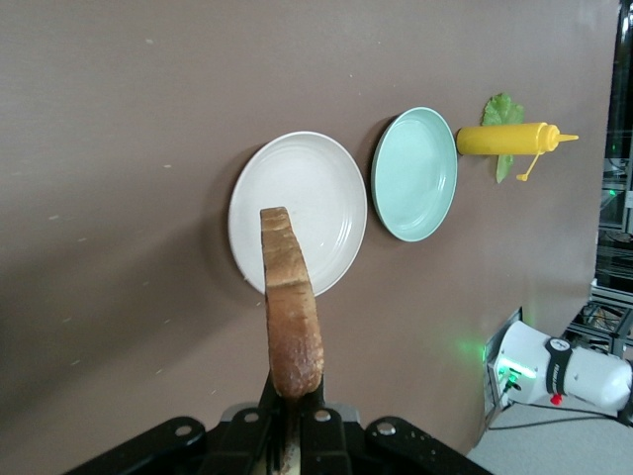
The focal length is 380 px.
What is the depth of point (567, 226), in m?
1.153
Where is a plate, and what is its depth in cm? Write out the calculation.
Pixel: (413, 168)
Endpoints: (414, 109), (414, 240)
Size in the image = 240 − 109 = 131 px
Real size ≈ 19.9 cm
Distance from the camera = focal length × real size / size in the image = 380 × 19.9 / 131 = 57.7 cm
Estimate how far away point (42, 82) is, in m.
0.297
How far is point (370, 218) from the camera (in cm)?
56.6
